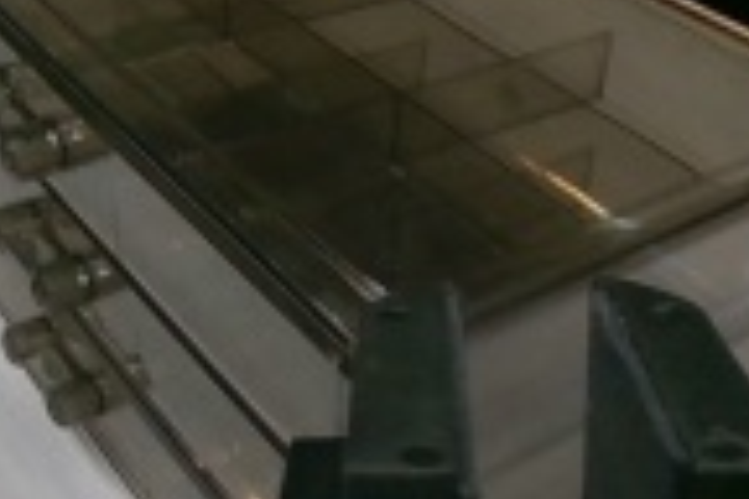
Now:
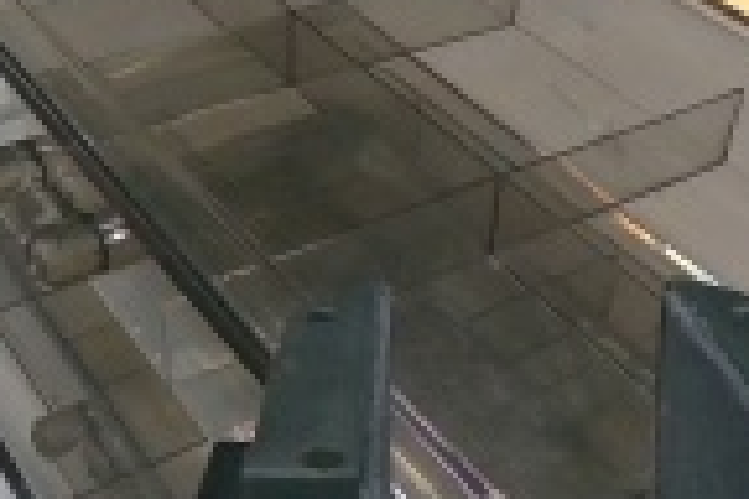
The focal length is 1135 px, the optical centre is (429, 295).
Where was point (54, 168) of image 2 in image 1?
[22, 90]
